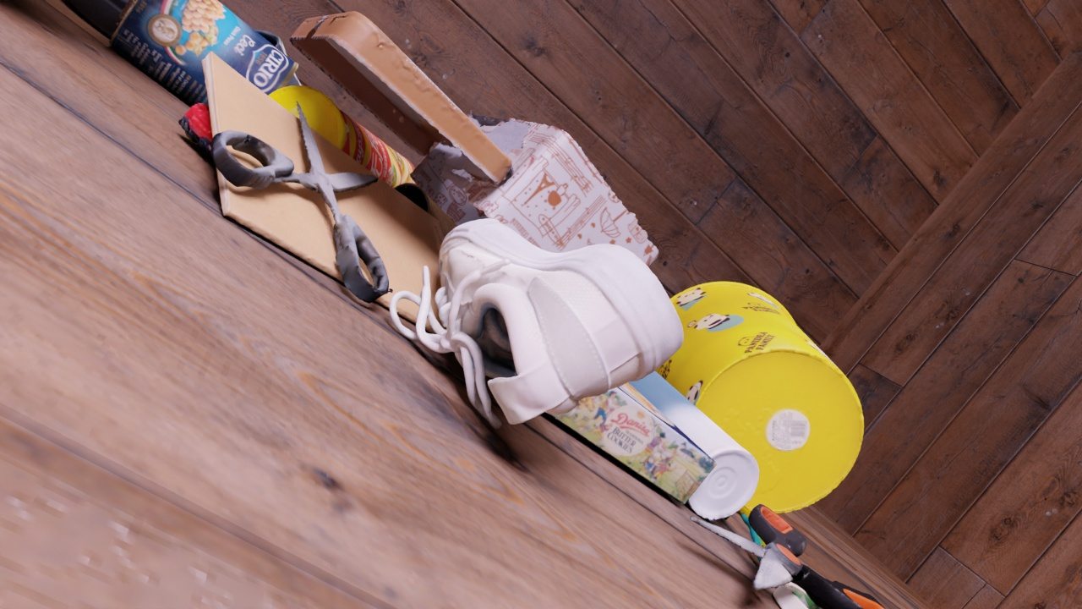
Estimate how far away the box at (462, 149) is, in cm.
55.1
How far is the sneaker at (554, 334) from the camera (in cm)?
42.4
